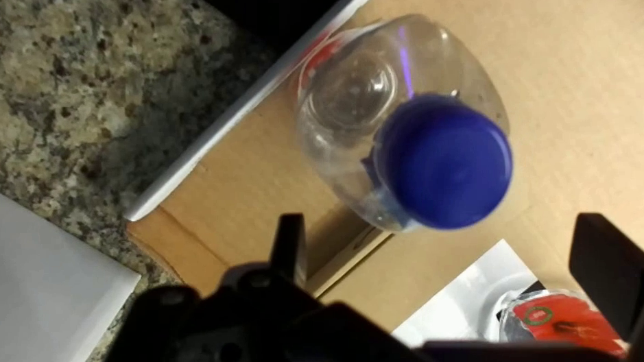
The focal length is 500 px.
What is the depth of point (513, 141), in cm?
30.8
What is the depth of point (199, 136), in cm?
27.4
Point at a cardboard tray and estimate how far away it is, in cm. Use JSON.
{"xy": [621, 30], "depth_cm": 29.6}
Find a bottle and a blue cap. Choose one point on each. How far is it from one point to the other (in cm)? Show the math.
Bottle: pixel (404, 126), depth ≈ 11.8 cm
Blue cap: pixel (444, 155), depth ≈ 11.4 cm
Offset in the image plane ≈ 1.1 cm
Depth offset = 11.8 - 11.4 = 0.4 cm
Distance = sqrt(offset in the image plane^2 + depth offset^2) = sqrt(1.1^2 + 0.4^2) = 1.2 cm
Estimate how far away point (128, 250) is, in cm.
30.3
